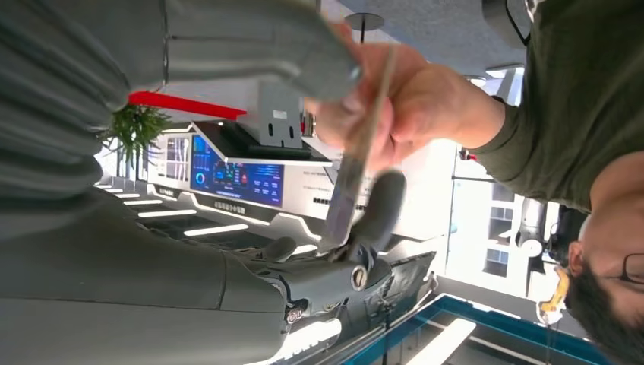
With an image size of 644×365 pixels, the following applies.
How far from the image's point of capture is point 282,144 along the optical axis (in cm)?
129.9

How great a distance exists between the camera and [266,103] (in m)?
1.25
